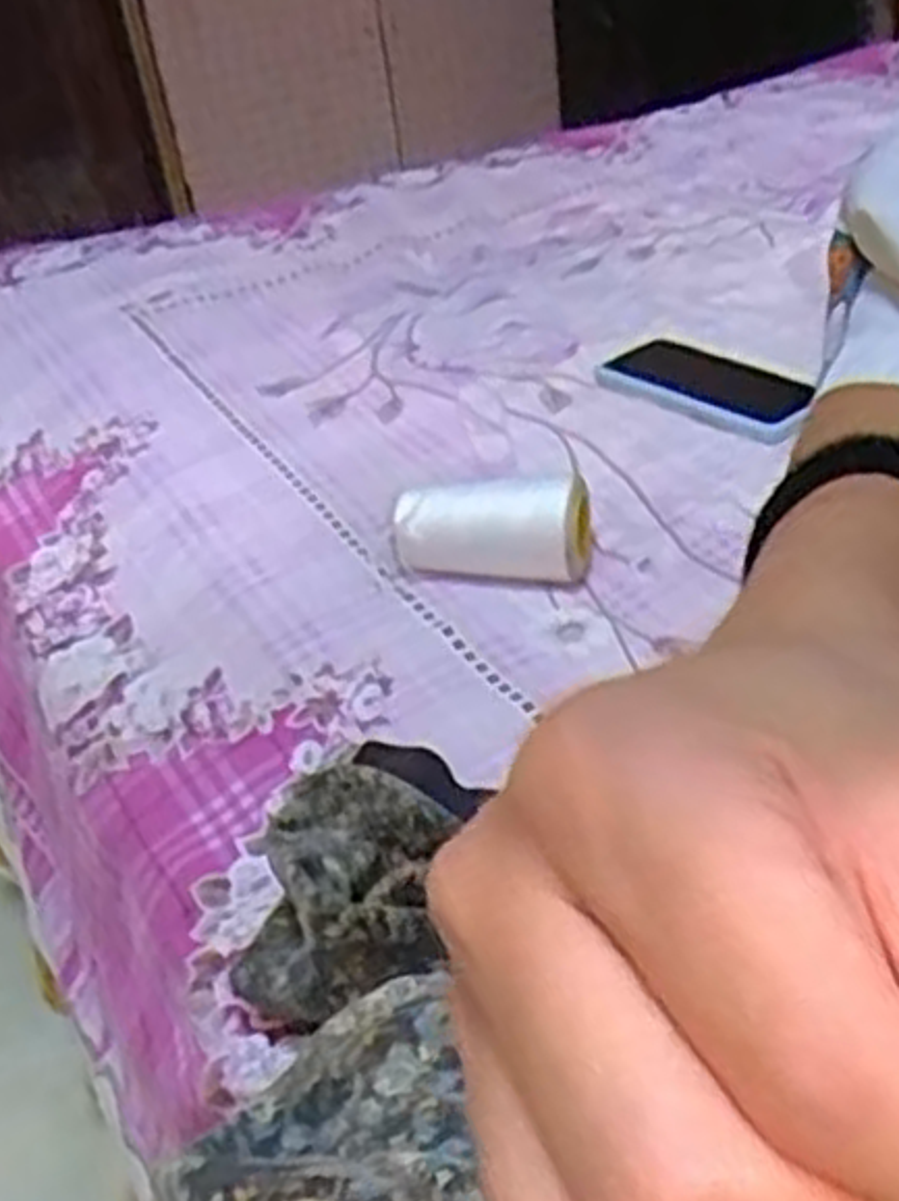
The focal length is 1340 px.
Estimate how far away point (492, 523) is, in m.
0.76
